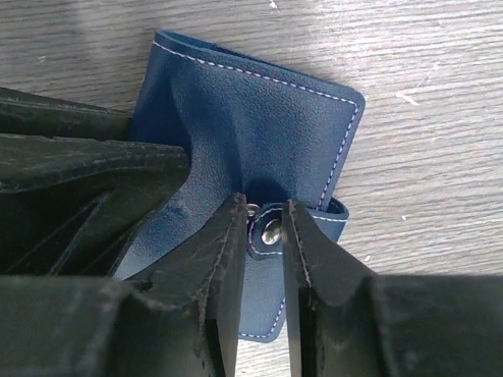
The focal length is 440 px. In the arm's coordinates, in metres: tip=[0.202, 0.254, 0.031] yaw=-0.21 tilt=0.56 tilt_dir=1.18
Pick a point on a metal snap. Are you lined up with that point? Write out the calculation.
Metal snap: at (271, 235)
Going straight down, the gripper lands at: (262, 207)
Offset right in the picture ≈ 0.003 m
Offset up in the picture ≈ -0.013 m
Picture right, in the arm's axes = (cos(yaw), sin(yaw)) = (cos(-0.21), sin(-0.21)) = (0.978, -0.208)
Picture up, in the arm's axes = (-sin(yaw), cos(yaw)) = (0.208, 0.978)
Move = offset right * picture right + offset up * picture up = 0.003 * (0.978, -0.208) + (-0.013) * (0.208, 0.978) = (0.000, -0.013) m
New position = tip + move = (0.202, 0.254) + (0.000, -0.013) = (0.202, 0.241) m
Distance to move = sqrt(0.000^2 + (-0.013)^2) = 0.013 m
Lined up (within 0.02 m)? 0.013 < 0.02, so yes
